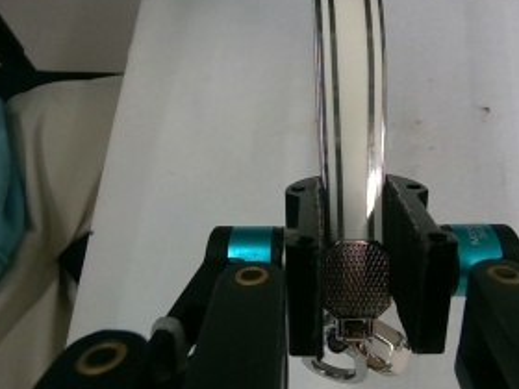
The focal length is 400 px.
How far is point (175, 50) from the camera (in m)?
0.297
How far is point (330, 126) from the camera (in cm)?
8.7
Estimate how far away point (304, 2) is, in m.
0.314
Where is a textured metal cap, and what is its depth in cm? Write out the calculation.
Position in the image: (356, 258)
Edge pixels: (356, 241), (356, 317)
Size in the image = 317 - 241 = 76 px
Actual size ≈ 1.8 cm
Depth = focal length * actual size / size in the image = 400 * 1.8 / 76 = 9.5 cm
